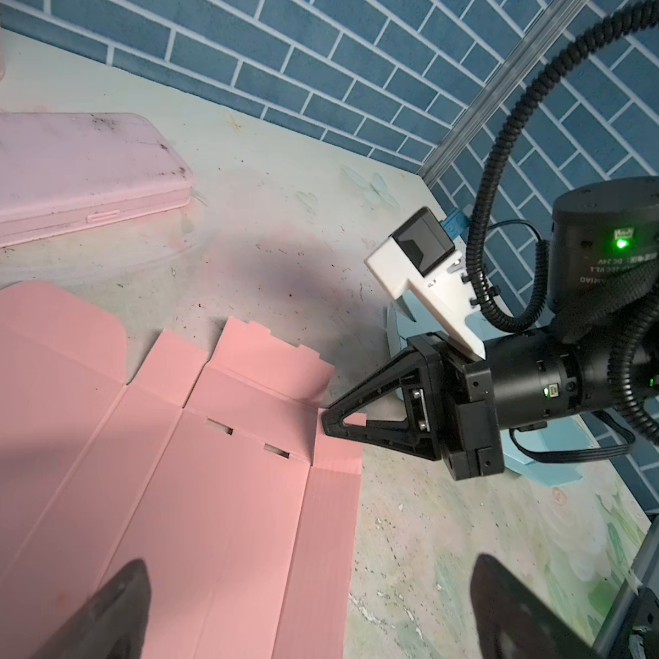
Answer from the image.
Should the end effector go left or right so it's aligned with the sheet at <23, 427>?
A. left B. right
=> A
how far forward along the tool axis is the sheet at <23, 427> relative to the finger tips
A. 0.213 m B. 0.032 m C. 0.061 m D. 0.114 m
=> D
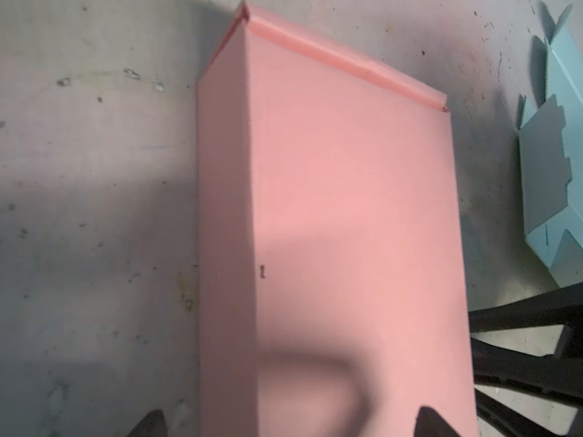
Should the end effector go left or right so it's aligned with the paper box at <339, 216>?
A. right B. left
=> A
how far forward along the tool axis is the paper box at <339, 216> relative to the finger tips
A. 0.114 m B. 0.066 m C. 0.038 m D. 0.198 m
=> C
